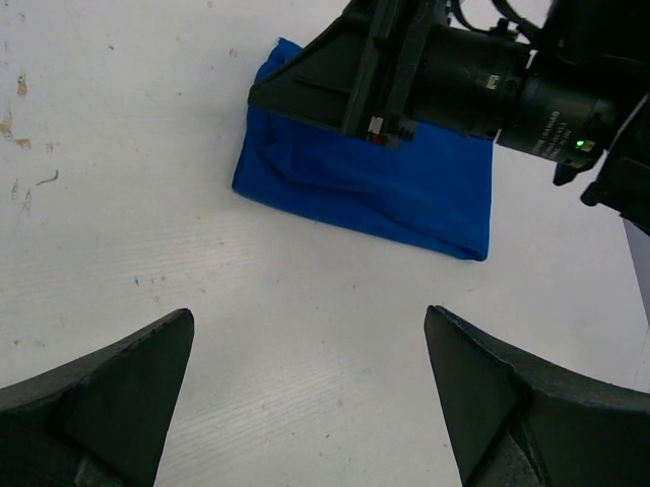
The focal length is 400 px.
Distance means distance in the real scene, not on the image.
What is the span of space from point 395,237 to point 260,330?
0.167 meters

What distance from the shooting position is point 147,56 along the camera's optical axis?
315 millimetres

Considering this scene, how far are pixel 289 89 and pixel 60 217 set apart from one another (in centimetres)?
18.0

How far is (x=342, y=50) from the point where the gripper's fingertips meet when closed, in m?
0.161

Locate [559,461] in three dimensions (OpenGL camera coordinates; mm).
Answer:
(38, -36, -65)

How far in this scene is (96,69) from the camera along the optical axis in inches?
11.62

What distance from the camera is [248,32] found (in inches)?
14.29

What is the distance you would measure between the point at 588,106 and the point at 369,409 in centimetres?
29.5

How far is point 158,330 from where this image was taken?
0.383 feet

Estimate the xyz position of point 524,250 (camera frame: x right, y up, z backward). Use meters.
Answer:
(0.254, -0.004, -0.518)

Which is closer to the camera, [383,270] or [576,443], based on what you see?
[576,443]

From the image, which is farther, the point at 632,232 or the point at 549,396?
the point at 632,232

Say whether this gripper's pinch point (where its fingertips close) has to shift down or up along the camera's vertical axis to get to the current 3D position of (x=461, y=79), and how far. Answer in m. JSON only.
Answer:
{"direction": "up", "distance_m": 0.117}

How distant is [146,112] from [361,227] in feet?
0.688

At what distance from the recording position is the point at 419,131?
0.446 meters

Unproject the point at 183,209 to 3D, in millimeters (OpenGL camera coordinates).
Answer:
(-117, 29, -312)

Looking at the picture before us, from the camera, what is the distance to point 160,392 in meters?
0.117

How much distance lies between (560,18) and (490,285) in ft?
1.116

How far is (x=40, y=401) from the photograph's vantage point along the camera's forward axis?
70mm

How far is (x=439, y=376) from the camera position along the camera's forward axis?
0.432 ft

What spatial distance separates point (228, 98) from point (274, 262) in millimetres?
148

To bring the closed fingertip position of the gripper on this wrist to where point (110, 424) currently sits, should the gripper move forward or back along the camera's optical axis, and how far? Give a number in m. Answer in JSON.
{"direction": "back", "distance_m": 0.059}

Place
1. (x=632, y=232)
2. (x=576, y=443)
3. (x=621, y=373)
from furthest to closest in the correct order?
(x=632, y=232)
(x=621, y=373)
(x=576, y=443)

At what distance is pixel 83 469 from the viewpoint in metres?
0.080

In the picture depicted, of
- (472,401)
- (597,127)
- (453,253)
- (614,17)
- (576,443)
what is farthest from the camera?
(453,253)

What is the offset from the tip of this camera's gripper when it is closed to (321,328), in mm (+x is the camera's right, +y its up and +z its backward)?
(-1, -49, -207)

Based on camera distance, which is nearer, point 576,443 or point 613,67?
point 576,443
